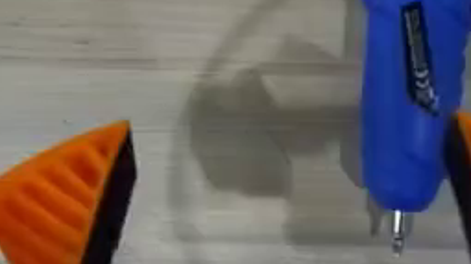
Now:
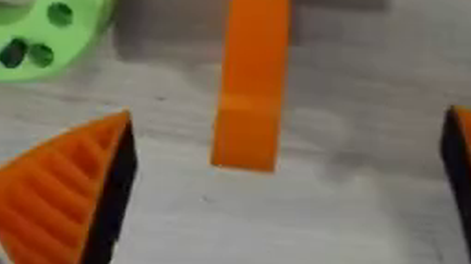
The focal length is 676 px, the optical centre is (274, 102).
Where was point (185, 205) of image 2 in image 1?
[48, 131]
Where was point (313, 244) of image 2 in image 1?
[167, 160]
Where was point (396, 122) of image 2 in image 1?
[213, 19]
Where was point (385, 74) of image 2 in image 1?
out of view
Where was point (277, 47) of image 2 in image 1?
out of view
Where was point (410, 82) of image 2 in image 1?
out of view
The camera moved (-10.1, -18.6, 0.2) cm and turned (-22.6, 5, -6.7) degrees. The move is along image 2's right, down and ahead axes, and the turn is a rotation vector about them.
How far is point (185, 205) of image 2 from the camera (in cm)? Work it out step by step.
Same point in image 1: (48, 131)
Lens distortion: small
Corrected for the turn = (48, 131) rotated by (22.6, -5, 6.7) degrees = (-25, -184)
Parallax in y = -184 - 205 = -389 px
Pixels from centre = -184 - 102 = -286 px
Depth = (focal length · move down - pixels from centre · move ahead) / parallax = (676 · (-18.6) - (-286) · 0.2) / (-389) = (-12573.6 - (-57.2)) / (-389) = -12516.4 / (-389) = 32.2 cm
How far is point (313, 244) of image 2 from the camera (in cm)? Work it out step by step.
Same point in image 1: (167, 160)
Lens distortion: small
Corrected for the turn = (167, 160) rotated by (22.6, -5, 6.7) degrees = (108, -133)
Parallax in y = -133 - 244 = -377 px
Pixels from centre = -133 - 102 = -235 px
Depth = (focal length · move down - pixels from centre · move ahead) / parallax = (676 · (-18.6) - (-235) · 0.2) / (-377) = (-12573.6 - (-47)) / (-377) = -12526.6 / (-377) = 33.2 cm
